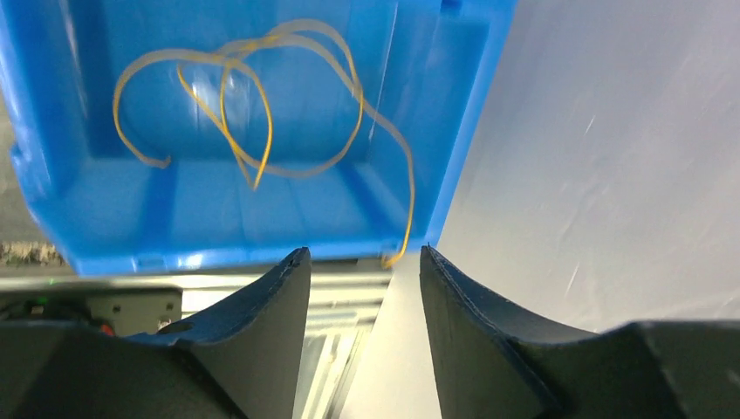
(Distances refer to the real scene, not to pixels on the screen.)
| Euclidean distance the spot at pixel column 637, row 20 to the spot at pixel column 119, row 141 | 323 millimeters |
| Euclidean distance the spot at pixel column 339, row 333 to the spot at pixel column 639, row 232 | 337 millimeters |
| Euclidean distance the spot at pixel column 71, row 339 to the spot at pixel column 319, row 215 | 219 millimeters |
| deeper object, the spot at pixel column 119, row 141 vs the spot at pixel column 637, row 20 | The spot at pixel column 119, row 141 |
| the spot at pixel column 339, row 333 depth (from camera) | 450 millimeters |
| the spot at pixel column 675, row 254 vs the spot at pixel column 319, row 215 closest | The spot at pixel column 675, row 254 |
